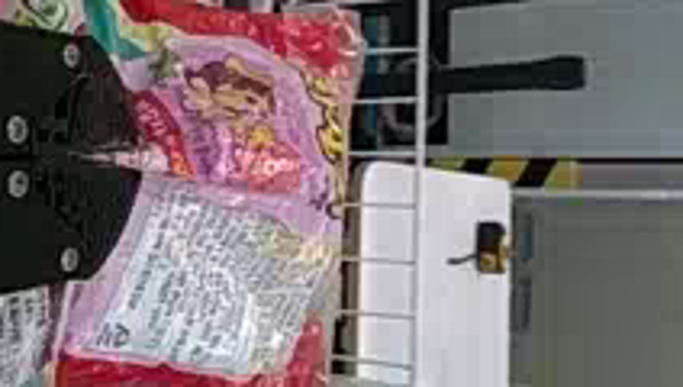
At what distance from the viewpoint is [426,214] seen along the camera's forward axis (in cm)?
91.6

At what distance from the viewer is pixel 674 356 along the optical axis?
172.6 centimetres

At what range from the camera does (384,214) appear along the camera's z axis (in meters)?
0.824

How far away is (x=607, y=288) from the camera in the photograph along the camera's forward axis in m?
1.809

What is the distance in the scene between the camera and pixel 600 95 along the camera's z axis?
5.960ft

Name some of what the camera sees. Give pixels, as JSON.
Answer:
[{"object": "pink bag", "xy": [207, 285]}]

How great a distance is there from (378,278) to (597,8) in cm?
134.7

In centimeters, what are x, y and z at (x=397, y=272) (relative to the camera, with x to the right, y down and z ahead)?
(6.9, 9.5, 85.9)

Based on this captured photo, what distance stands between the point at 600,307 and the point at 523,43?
74.5cm

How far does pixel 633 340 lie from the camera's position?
1.775 meters

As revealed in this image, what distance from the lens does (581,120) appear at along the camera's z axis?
1.841m

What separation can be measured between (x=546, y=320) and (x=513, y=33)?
797 millimetres

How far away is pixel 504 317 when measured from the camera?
1.175m

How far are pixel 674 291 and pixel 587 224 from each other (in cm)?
26.9

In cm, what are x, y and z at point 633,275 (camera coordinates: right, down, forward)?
(75.1, 21.1, 177.8)
